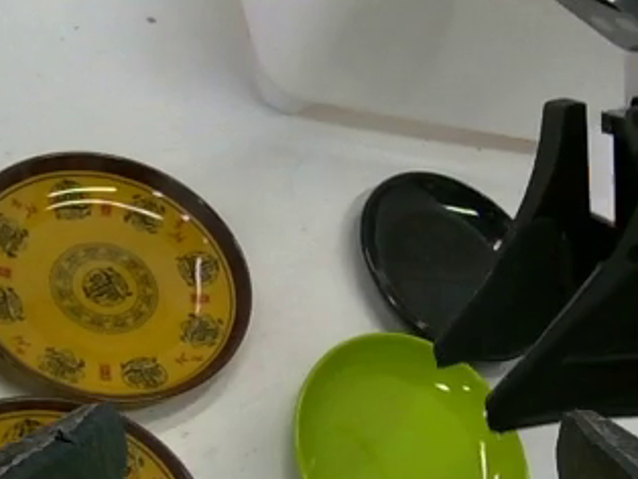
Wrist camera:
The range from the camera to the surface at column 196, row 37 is 57.4 centimetres.
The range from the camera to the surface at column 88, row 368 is 39.2 centimetres.
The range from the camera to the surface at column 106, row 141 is 48.6 centimetres.
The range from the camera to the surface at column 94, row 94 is 50.3 centimetres.
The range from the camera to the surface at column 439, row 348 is 34.0 centimetres.
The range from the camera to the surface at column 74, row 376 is 38.6 centimetres.
